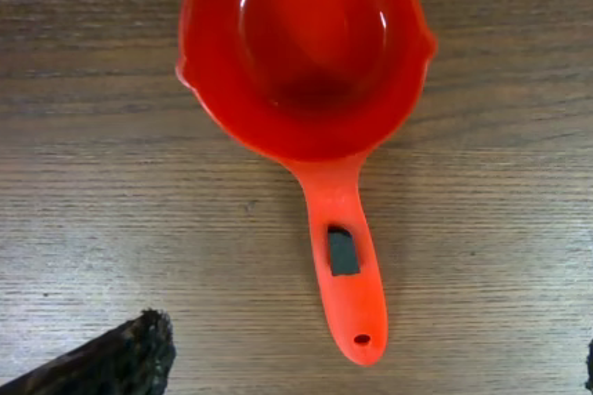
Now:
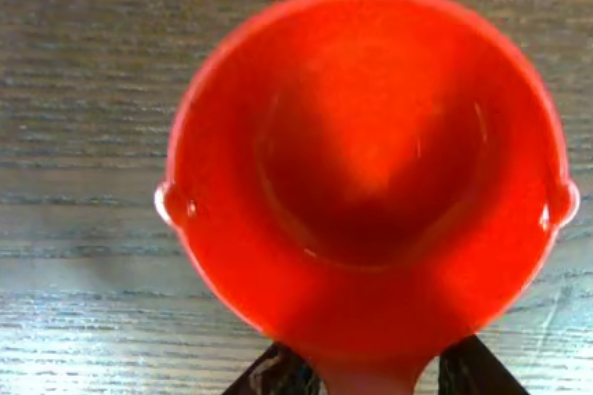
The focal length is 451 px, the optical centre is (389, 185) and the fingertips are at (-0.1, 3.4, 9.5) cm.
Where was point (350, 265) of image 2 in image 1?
[304, 111]
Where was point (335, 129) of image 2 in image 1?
[288, 15]
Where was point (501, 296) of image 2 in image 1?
[396, 117]
